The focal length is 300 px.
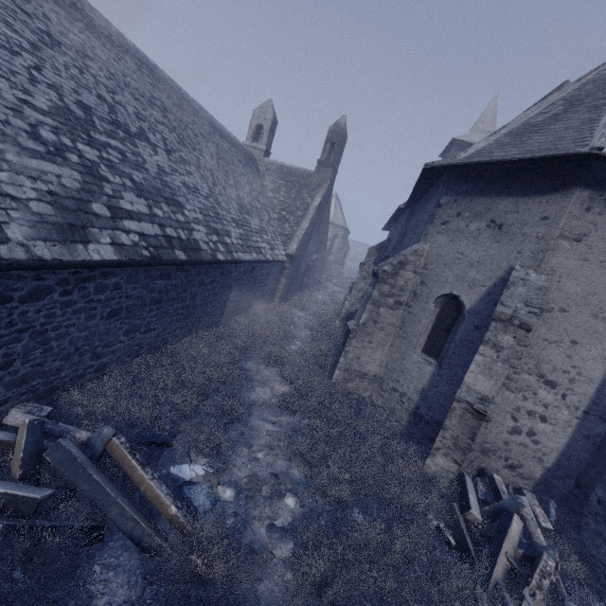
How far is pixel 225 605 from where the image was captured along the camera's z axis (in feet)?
10.8

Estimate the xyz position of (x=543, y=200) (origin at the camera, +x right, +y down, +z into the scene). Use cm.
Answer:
(515, -220, 648)

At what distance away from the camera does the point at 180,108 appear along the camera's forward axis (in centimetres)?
1302

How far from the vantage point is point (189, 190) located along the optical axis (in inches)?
378

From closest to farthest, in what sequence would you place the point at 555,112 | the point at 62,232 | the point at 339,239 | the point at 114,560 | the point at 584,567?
the point at 114,560 < the point at 62,232 < the point at 584,567 < the point at 555,112 < the point at 339,239

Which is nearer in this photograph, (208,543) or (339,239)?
(208,543)

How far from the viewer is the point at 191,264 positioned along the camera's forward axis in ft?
25.7

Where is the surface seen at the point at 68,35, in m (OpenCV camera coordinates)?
(-6.10, -6.96, 7.88)

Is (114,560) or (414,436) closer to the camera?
(114,560)

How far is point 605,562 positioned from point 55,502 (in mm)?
8718

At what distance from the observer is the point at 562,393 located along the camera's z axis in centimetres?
657

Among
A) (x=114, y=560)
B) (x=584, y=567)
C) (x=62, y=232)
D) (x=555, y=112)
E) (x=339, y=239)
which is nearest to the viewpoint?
(x=114, y=560)

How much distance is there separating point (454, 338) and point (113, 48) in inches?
547

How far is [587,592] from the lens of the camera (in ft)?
16.5

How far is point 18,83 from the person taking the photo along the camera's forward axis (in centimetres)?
545

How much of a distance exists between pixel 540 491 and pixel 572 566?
1.95m

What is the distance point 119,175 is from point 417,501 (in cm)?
896

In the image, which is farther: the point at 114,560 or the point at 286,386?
the point at 286,386

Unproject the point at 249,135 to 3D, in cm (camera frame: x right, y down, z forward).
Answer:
(-405, -1264, 2292)

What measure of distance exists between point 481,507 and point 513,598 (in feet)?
6.97

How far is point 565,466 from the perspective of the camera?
6.75 metres

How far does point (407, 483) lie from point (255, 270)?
952 centimetres

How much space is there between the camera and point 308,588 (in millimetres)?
3723
